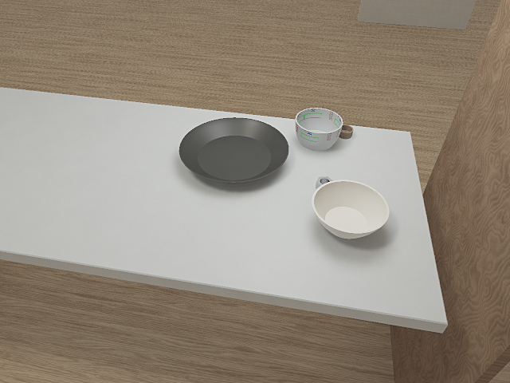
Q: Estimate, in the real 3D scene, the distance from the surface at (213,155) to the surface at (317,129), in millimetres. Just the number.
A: 281
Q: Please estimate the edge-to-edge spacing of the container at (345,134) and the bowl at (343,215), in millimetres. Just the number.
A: 221
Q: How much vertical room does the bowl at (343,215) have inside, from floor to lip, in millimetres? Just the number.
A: 45
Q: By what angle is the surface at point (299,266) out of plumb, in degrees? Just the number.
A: 90
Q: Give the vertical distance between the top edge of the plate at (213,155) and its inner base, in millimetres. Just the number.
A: 27
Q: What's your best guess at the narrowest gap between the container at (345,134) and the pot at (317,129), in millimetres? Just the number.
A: 10
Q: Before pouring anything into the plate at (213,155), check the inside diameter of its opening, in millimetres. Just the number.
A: 243
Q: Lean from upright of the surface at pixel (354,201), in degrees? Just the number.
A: 36
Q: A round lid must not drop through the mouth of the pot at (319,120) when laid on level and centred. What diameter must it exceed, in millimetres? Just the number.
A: 106
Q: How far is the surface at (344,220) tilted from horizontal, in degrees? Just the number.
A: 0
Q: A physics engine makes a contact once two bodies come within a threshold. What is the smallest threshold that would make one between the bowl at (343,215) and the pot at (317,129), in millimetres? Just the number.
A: 152
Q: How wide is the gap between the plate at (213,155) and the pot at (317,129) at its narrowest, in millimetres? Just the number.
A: 34
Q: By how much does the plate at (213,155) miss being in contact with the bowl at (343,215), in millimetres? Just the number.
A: 109
